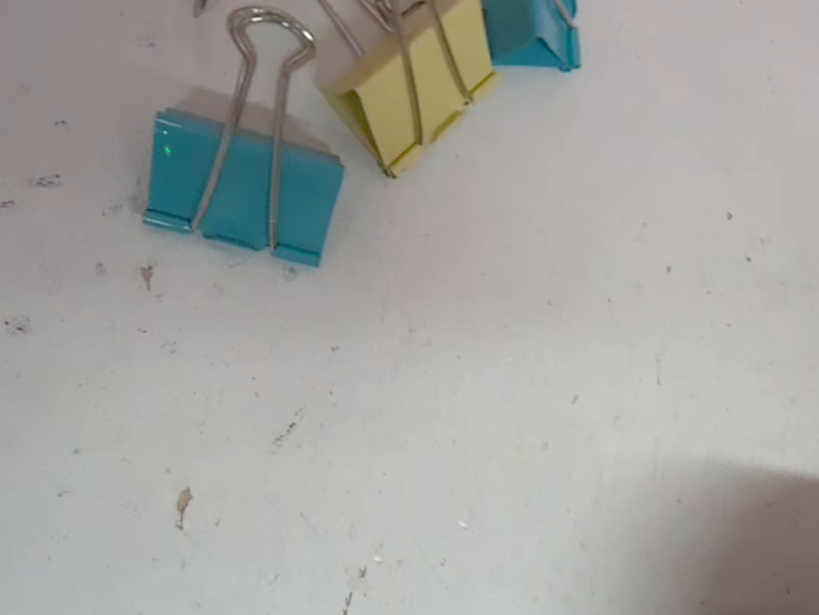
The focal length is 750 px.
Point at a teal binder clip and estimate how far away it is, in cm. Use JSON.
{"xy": [234, 189], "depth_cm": 21.3}
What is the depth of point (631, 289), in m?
0.269
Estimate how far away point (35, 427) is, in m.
0.205
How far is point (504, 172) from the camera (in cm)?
25.7
